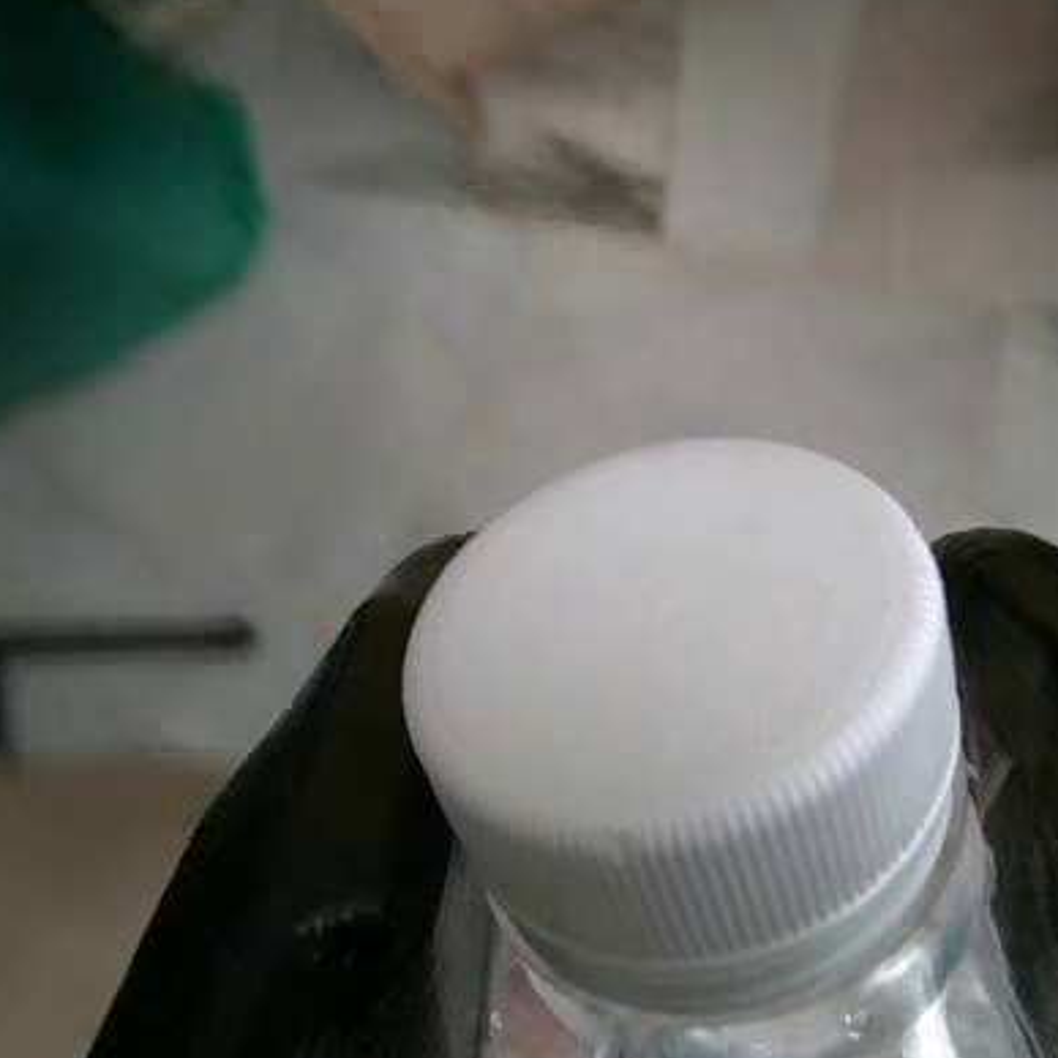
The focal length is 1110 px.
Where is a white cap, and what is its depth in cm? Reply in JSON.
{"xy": [680, 680], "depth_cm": 6.3}
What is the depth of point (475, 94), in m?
0.816
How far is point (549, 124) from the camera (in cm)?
81.5
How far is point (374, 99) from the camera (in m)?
0.846
